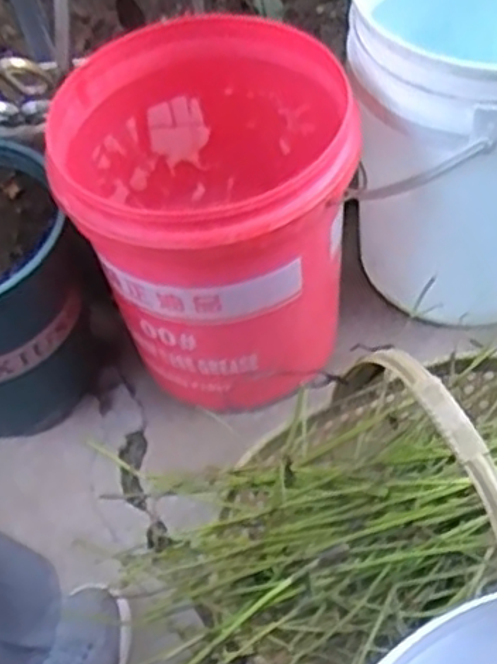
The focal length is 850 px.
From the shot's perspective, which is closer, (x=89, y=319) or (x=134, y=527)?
(x=134, y=527)

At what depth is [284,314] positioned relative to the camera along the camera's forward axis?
908 millimetres

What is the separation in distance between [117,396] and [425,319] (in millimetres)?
391

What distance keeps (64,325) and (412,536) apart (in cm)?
46.0

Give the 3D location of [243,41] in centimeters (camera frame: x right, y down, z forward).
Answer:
(-0.5, -29.6, 92.7)

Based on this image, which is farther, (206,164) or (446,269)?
(206,164)

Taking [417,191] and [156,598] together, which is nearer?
[156,598]

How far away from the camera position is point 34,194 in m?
0.985

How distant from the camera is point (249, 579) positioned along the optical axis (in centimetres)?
72.4

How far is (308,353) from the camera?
98.6 centimetres

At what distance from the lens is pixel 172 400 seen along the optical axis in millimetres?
1037

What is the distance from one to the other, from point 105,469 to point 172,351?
0.165 meters

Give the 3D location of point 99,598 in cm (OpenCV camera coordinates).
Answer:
(-15.0, 26.8, 83.7)

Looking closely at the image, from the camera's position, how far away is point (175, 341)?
3.100ft

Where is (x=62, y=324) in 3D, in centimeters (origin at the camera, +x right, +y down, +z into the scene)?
(-20.3, -0.7, 94.7)

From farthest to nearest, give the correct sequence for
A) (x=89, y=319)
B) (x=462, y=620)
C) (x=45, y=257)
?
1. (x=89, y=319)
2. (x=45, y=257)
3. (x=462, y=620)

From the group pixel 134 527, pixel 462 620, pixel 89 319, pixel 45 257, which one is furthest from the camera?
pixel 89 319

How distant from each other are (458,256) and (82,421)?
48.8cm

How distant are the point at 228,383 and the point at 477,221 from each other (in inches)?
12.92

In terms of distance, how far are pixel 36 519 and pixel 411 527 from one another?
0.491m

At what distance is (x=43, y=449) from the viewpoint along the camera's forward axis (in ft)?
3.404

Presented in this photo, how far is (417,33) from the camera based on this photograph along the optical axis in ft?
3.178

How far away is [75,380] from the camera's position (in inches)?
42.30
